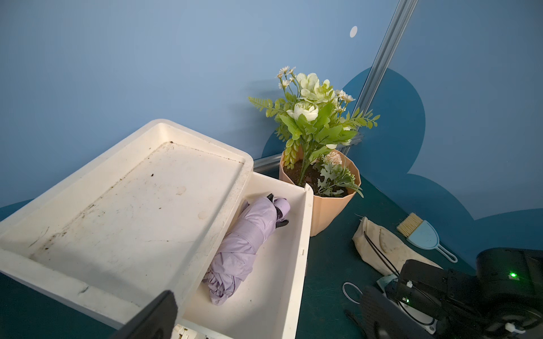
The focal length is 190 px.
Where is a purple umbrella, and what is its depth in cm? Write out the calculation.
Pixel: (243, 243)
Edges: (209, 288), (278, 197)
Size in the image = sqrt((278 - 209)**2 + (288 - 197)**2) = 114 px
True size ~ 15.8 cm
Depth = focal length * true size / size in the image = 190 * 15.8 / 114 = 26.3 cm
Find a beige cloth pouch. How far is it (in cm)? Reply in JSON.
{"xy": [379, 246], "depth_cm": 52.6}
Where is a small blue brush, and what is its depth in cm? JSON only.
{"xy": [423, 235], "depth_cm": 58.8}
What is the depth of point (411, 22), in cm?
54.0
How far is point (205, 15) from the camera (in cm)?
35.7
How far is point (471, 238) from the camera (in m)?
0.551
